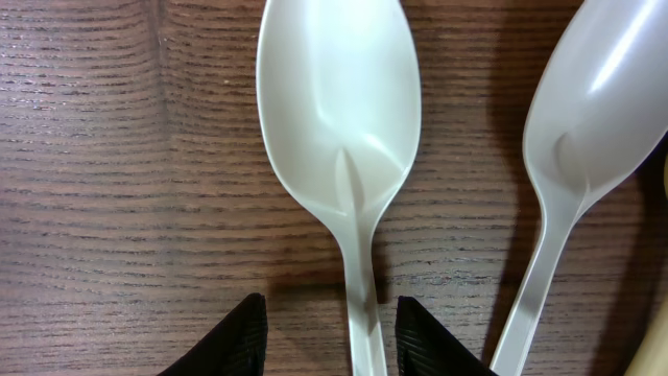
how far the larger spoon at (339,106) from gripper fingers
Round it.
About 6 cm from the larger spoon at (339,106).
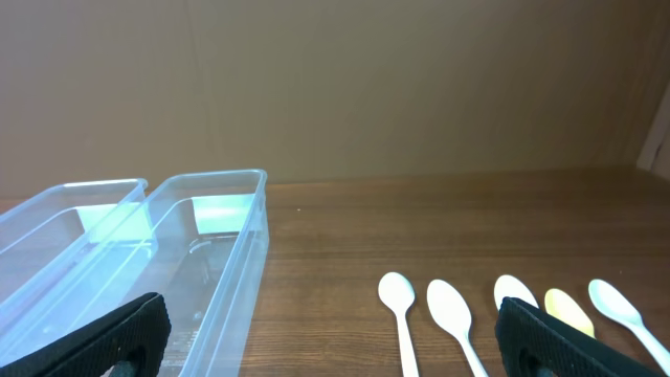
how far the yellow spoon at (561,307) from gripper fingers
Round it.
About 32 cm from the yellow spoon at (561,307).
